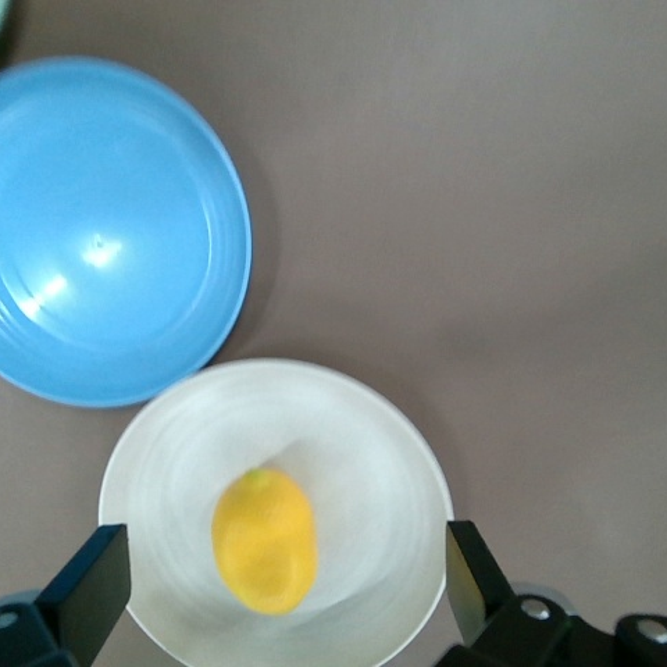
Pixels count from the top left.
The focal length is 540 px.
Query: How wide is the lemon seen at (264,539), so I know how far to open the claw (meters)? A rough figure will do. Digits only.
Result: 0.06
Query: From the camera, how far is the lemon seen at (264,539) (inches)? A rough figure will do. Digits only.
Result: 12
